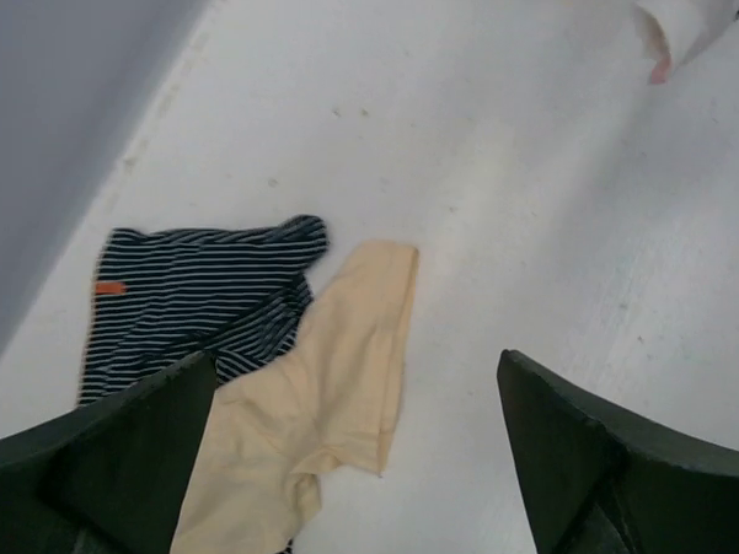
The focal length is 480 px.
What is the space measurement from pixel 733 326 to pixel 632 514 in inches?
15.51

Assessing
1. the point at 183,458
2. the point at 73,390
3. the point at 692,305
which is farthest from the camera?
the point at 73,390

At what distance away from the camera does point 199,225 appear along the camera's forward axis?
455mm

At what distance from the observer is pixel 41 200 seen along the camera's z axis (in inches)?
17.66

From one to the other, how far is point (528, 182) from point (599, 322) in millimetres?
134

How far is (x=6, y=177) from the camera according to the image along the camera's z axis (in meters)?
0.41

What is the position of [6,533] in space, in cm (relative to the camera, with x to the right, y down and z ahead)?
(-4.9, 3.5, 6.6)

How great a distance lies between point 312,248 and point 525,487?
0.33 m

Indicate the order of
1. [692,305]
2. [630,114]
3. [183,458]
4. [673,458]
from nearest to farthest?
[673,458], [183,458], [692,305], [630,114]

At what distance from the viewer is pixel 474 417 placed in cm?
39.1

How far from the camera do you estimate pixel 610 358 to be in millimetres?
382

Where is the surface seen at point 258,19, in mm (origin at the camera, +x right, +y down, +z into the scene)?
(-111, -260, 483)

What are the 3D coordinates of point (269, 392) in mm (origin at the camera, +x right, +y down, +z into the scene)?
(-78, 91, 377)

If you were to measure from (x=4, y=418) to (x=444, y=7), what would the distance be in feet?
1.86

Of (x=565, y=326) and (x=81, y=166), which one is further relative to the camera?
(x=81, y=166)

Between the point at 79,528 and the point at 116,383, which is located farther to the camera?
the point at 116,383

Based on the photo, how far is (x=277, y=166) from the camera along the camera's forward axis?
0.45 meters

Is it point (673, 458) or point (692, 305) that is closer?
point (673, 458)

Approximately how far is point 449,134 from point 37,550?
0.42 meters

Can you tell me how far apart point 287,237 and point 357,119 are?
0.13 meters

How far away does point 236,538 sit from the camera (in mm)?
397

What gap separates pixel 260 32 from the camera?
480mm

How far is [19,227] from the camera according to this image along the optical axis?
1.447ft
